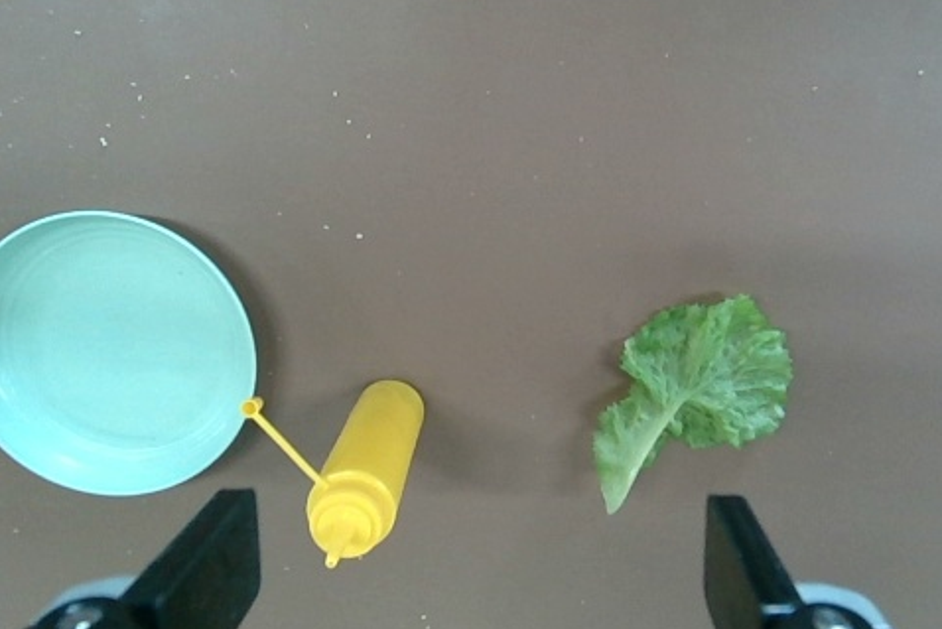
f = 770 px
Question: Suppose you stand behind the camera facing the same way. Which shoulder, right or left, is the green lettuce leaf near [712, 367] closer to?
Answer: Right

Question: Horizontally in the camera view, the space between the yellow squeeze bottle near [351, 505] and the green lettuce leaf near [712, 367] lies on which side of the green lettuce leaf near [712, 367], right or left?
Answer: Left

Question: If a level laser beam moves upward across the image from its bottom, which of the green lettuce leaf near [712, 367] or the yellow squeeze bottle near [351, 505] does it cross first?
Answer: The yellow squeeze bottle

